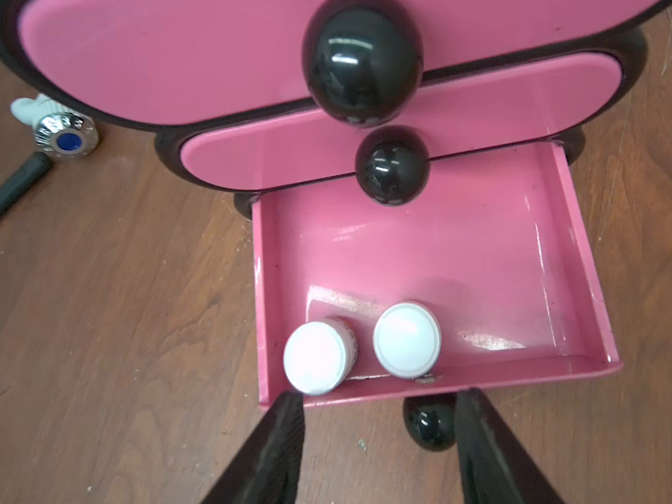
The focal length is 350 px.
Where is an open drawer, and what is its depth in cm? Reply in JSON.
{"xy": [440, 250], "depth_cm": 20.6}
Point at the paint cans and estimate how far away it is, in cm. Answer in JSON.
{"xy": [315, 357], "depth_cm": 17.2}
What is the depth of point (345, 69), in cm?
7.9
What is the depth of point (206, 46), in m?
0.090
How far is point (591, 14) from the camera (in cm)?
9.3
